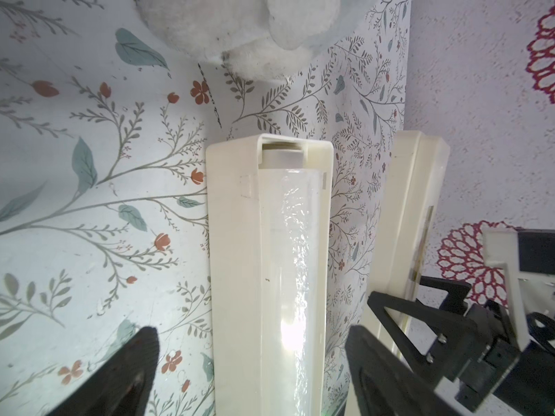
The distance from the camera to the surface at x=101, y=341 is fourteen centimetres.
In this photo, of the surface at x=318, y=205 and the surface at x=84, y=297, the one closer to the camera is the surface at x=84, y=297.
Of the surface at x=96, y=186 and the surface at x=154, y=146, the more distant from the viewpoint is the surface at x=154, y=146.
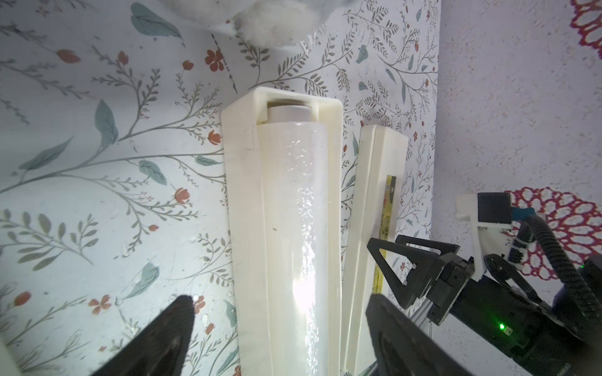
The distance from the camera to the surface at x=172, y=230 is seventeen centimetres.
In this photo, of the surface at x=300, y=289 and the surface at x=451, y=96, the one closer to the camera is the surface at x=300, y=289.
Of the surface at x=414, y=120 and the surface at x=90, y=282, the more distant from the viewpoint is the surface at x=414, y=120.
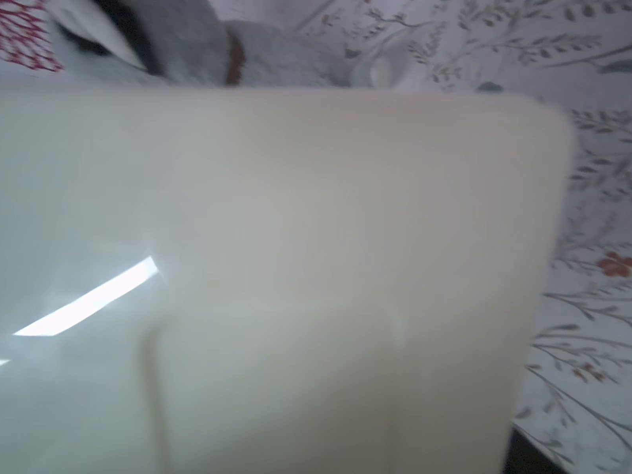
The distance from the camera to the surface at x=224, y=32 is twenty centimetres.
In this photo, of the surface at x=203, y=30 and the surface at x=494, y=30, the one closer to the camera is the surface at x=203, y=30.
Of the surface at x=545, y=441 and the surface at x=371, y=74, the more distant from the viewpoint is the surface at x=371, y=74.
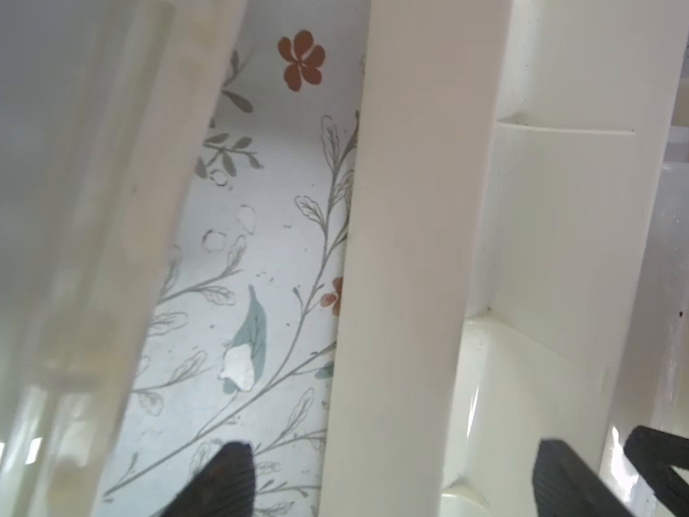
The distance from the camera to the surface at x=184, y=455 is sixteen centimetres.
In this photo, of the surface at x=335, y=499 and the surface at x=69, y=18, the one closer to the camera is the surface at x=69, y=18.
